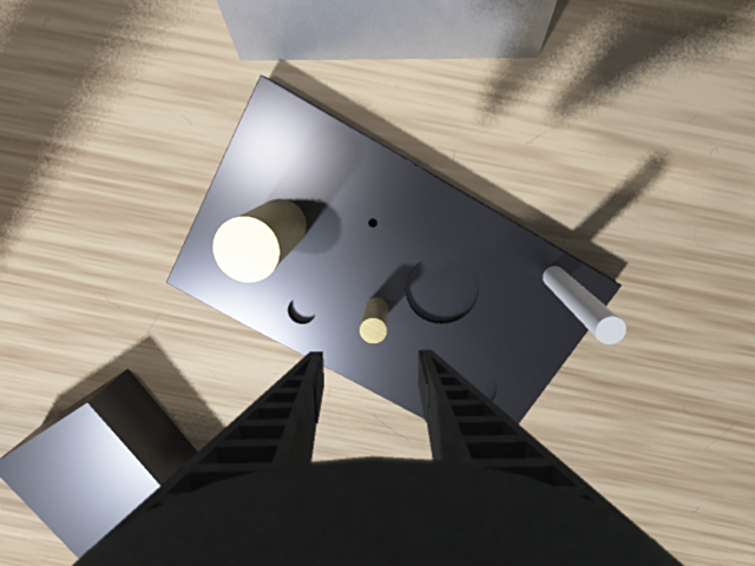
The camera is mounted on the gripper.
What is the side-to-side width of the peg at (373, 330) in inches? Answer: 0.4
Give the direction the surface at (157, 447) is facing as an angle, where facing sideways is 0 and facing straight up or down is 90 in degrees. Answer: 0
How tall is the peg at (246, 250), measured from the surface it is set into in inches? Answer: 2.1
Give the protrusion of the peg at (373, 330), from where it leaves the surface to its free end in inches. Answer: 1.1
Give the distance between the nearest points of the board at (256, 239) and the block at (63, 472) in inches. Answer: 2.4
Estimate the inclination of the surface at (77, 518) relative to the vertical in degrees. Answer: 90
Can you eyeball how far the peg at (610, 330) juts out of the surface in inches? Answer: 2.6
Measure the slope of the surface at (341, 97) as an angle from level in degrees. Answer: 0
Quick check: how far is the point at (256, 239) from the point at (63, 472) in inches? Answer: 6.6
